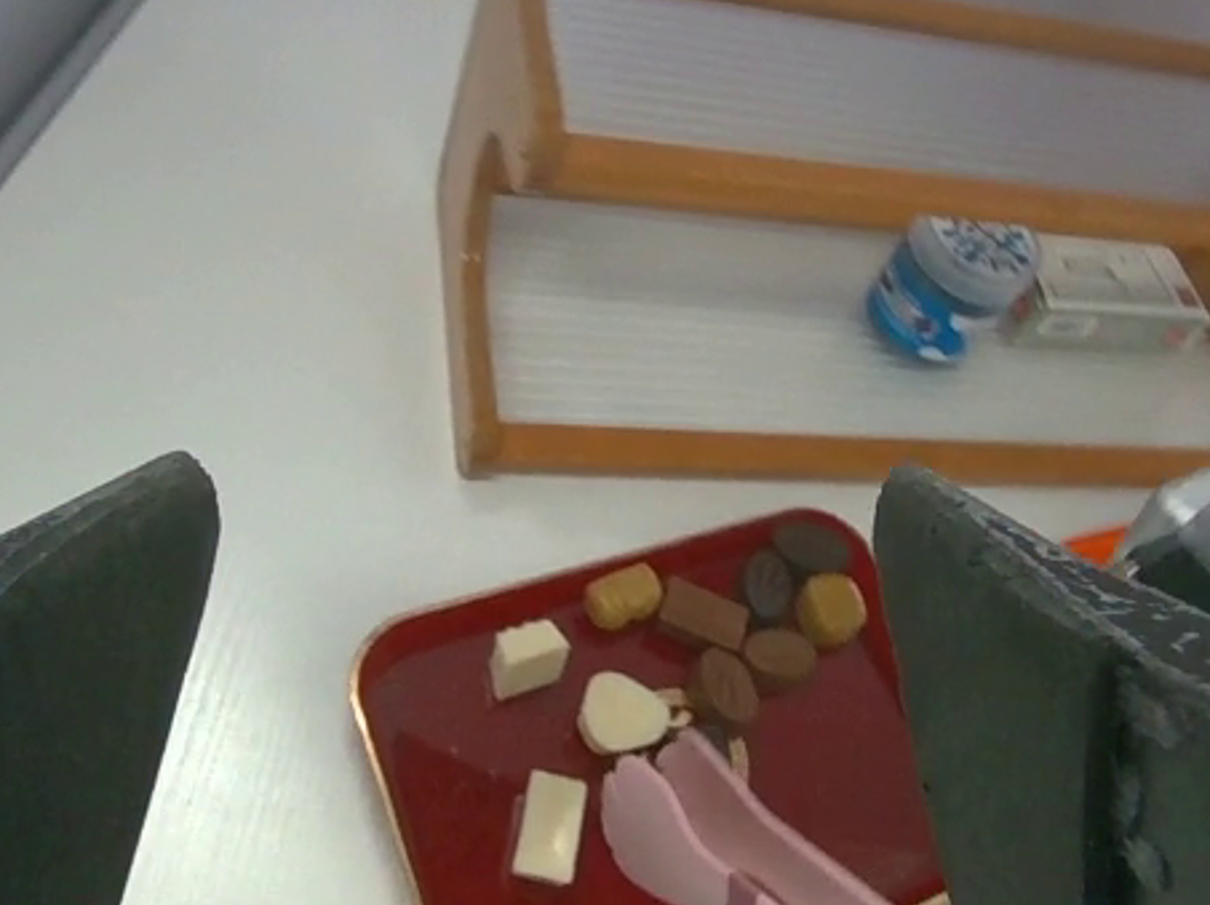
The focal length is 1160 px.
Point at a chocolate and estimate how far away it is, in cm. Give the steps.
Position in the image: (703, 618)
Edges: (662, 603), (743, 630)
Size in the image = sqrt((743 - 662)^2 + (630 - 603)^2) = 85 px
Actual size ≈ 3.6 cm
Distance from the camera = focal length * actual size / size in the image = 1160 * 3.6 / 85 = 49.1 cm
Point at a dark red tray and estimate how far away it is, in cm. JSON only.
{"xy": [452, 740], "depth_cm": 43.8}
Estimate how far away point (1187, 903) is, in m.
0.072
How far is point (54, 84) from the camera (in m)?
0.626
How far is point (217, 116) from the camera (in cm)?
60.7
